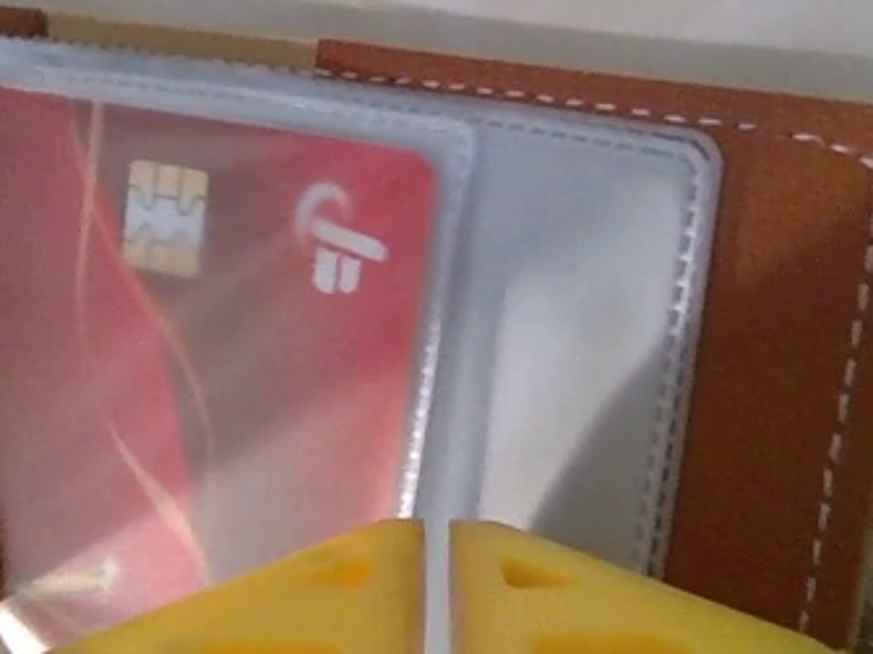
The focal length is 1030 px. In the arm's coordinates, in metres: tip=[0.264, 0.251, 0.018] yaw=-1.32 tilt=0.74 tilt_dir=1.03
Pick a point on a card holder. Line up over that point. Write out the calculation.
Card holder: at (790, 334)
Where the gripper would land: (498, 546)
Offset right in the picture ≈ 0.029 m
Offset up in the picture ≈ 0.022 m
Picture right, in the arm's axes = (cos(yaw), sin(yaw)) = (cos(-1.32), sin(-1.32)) = (0.248, -0.969)
Picture up, in the arm's axes = (-sin(yaw), cos(yaw)) = (0.969, 0.248)
Move = offset right * picture right + offset up * picture up = 0.029 * (0.248, -0.969) + 0.022 * (0.969, 0.248) = (0.029, -0.023) m
New position = tip + move = (0.264, 0.251) + (0.029, -0.023) = (0.293, 0.228) m
Distance to move = sqrt(0.029^2 + (-0.023)^2) = 0.037 m
Lined up before moving (within 0.02 m)? 0.037 >= 0.02, so no
